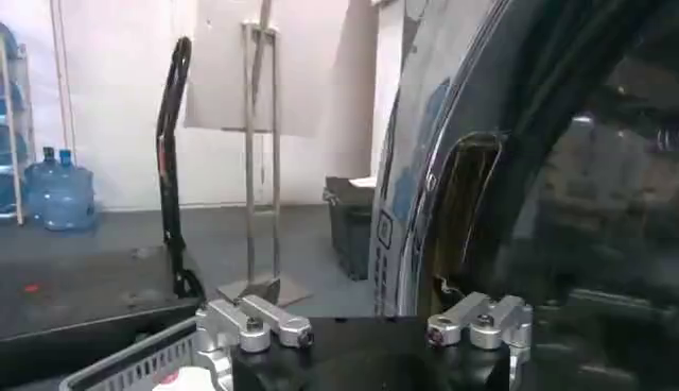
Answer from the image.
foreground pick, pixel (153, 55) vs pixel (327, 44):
pixel (327, 44)
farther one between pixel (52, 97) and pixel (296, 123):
pixel (52, 97)
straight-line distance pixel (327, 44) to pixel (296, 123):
1.1 feet
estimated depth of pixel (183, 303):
3.0 feet
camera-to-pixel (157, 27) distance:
8.5 feet
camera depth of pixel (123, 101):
8.5 feet
